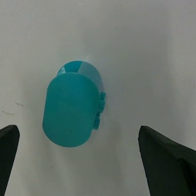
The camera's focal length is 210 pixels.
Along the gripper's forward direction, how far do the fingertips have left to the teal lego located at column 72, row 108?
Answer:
0.5 inches.
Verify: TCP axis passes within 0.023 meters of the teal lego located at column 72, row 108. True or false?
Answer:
True.
